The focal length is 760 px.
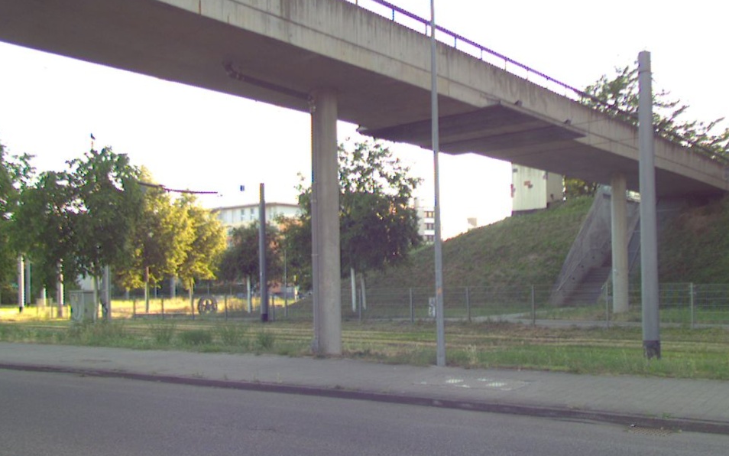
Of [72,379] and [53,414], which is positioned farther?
[72,379]

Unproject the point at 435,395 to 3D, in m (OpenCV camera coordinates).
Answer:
(1.03, 2.35, 10.92)

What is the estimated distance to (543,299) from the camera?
37.9 m

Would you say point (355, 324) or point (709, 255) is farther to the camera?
point (709, 255)

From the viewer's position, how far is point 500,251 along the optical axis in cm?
4360

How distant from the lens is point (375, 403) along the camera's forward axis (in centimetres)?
1092

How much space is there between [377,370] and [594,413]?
5.32 m

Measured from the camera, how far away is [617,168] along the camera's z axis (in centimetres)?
3056

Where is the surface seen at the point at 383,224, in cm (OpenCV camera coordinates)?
(83, -12, 3364)

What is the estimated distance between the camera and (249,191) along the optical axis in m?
34.2

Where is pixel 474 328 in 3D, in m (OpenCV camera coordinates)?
(3.92, 3.48, 27.12)

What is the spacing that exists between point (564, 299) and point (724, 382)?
2827 cm

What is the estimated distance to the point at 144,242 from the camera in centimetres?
5262

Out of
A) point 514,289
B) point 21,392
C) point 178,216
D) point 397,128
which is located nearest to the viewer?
point 21,392

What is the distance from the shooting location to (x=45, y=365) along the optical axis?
640 inches

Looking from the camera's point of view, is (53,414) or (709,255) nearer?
(53,414)

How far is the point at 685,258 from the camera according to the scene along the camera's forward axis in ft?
118

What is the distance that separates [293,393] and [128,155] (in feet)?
46.6

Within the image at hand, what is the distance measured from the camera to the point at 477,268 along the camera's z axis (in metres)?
42.8

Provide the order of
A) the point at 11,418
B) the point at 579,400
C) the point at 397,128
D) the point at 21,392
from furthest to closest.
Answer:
the point at 397,128 → the point at 21,392 → the point at 579,400 → the point at 11,418

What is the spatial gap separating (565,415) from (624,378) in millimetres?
3052

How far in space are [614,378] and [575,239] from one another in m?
30.2

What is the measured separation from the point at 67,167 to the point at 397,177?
49.9ft
